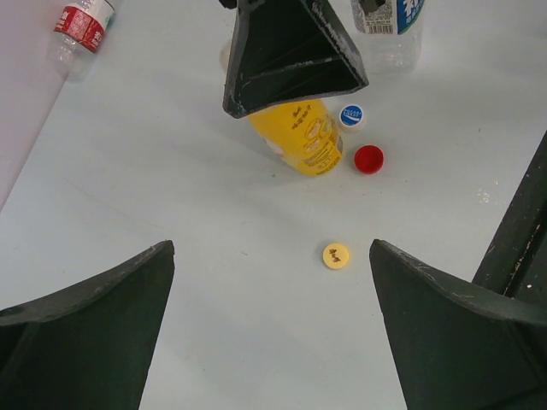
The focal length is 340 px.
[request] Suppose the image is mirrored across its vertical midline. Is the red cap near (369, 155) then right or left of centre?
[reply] left
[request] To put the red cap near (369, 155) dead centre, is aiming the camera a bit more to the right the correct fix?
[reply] yes
